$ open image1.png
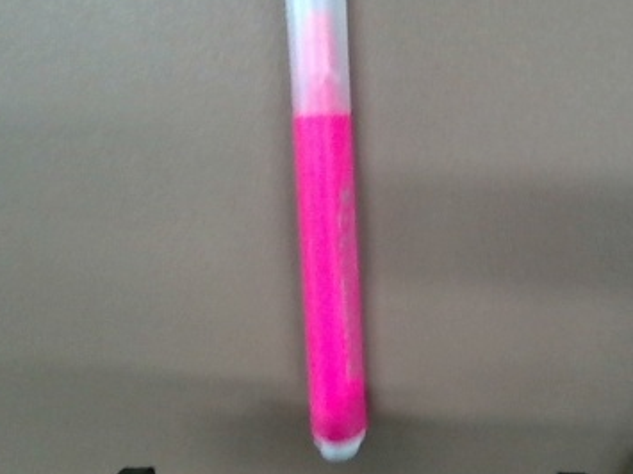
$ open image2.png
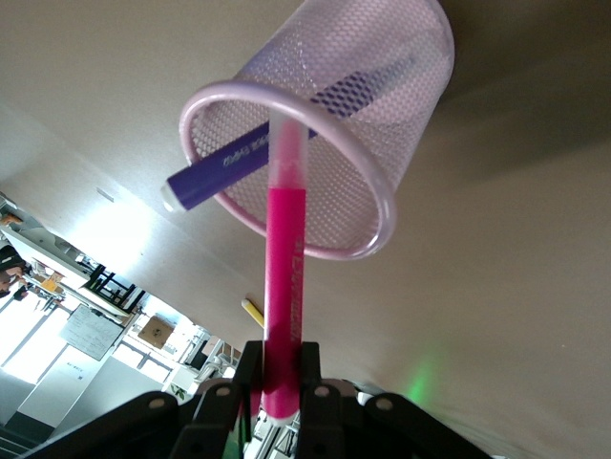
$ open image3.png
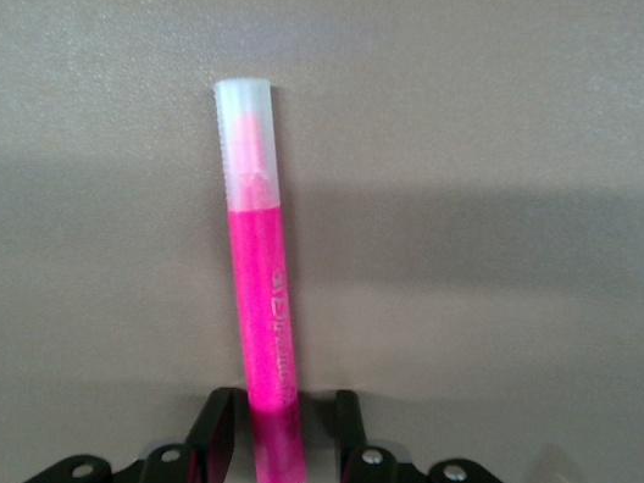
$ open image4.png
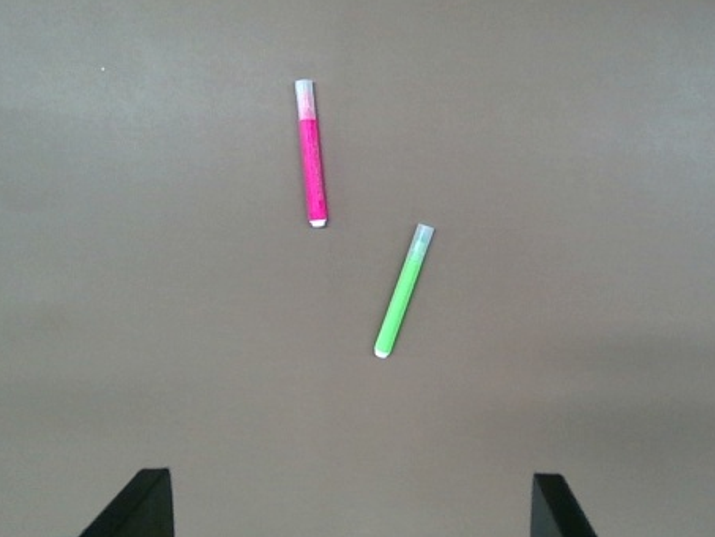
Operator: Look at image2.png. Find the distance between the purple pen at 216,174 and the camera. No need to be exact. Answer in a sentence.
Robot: The depth is 6 in.
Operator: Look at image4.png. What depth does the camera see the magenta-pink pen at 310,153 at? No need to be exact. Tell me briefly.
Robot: Roughly 22 in from the viewpoint.
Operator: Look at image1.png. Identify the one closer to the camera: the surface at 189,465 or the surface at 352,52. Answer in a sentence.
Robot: Pretty sure it's the surface at 352,52.
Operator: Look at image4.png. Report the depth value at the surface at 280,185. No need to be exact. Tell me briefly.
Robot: 23 in, roughly.
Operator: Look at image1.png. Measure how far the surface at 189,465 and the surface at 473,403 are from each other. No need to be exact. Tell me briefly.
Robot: About 4 in.
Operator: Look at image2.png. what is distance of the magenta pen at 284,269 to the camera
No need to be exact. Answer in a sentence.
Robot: The depth is 5 in.
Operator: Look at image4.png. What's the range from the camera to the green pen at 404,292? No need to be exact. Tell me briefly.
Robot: Approximately 23 in.
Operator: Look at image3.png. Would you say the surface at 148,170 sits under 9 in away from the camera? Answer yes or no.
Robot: yes
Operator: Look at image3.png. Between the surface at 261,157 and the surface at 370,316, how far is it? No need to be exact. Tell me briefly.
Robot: Estimated: 2 in.
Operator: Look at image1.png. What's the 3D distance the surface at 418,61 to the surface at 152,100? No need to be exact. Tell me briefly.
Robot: Just about 3 in.
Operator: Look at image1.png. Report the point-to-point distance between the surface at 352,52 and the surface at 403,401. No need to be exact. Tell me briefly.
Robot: Estimated: 4 in.
